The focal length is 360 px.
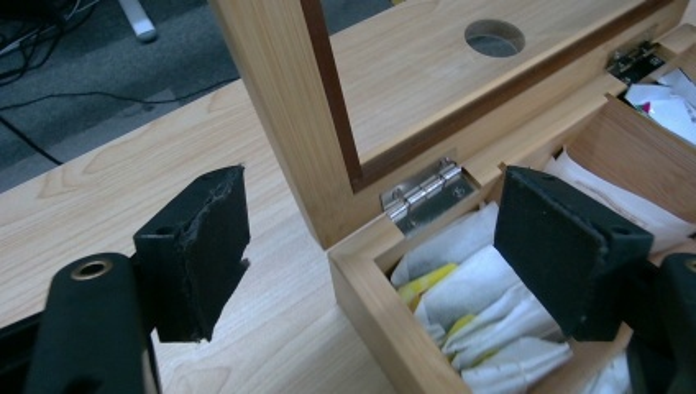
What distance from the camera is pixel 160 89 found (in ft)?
3.923

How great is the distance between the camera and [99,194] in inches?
9.11

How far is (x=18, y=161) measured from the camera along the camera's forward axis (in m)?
1.055

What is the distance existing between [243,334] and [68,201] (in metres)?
0.151

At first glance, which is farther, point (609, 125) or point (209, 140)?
point (209, 140)

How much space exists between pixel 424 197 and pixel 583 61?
0.333 ft

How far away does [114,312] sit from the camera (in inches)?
2.23

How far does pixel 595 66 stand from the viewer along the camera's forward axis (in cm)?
16.7

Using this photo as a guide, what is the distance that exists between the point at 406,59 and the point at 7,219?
0.298 metres

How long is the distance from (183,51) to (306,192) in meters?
1.416

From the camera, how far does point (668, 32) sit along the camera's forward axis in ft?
0.615

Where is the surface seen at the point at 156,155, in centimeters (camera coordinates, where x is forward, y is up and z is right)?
(24.6, 2.9, -13.2)

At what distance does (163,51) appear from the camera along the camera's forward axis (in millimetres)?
1290

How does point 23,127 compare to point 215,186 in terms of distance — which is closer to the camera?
point 215,186

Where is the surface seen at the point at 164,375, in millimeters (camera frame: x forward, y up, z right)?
(178, -89, -92)

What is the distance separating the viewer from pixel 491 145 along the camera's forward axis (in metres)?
0.153

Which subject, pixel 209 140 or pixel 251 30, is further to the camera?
pixel 209 140

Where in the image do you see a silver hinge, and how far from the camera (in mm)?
(427, 192), 142 mm
